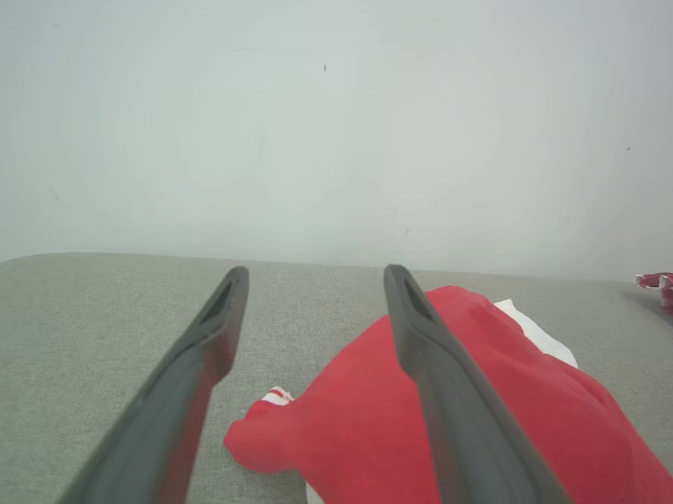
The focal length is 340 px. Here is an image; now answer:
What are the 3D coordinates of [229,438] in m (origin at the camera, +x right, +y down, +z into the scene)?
(-0.065, 0.114, 0.194)

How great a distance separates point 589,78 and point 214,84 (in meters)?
0.60

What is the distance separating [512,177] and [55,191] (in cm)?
77.2

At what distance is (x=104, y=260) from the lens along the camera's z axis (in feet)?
1.30

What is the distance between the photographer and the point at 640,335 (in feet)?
1.34

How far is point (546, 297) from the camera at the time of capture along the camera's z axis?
0.47 meters

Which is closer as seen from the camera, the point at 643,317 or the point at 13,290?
the point at 13,290

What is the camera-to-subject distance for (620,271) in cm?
76.4

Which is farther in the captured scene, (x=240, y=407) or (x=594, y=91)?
(x=594, y=91)

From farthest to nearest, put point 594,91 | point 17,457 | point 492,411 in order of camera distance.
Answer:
point 594,91 → point 17,457 → point 492,411

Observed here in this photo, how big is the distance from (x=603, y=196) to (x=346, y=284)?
1.940ft

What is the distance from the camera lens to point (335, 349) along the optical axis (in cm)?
29.6

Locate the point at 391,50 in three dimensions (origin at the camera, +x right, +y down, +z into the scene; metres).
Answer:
(0.080, -0.297, 0.510)

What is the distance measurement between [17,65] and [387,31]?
1.712ft

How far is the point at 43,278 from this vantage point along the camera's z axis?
0.34 metres

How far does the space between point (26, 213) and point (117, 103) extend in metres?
0.24

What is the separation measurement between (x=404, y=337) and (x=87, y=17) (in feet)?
1.94

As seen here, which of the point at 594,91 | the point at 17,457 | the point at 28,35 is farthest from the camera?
the point at 594,91

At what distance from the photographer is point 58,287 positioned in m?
0.33

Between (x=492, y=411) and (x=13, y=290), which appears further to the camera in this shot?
(x=13, y=290)

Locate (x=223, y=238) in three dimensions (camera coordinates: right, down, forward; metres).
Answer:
(-0.197, -0.024, 0.578)

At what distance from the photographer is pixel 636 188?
68.4 centimetres

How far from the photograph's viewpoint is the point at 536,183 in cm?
64.1
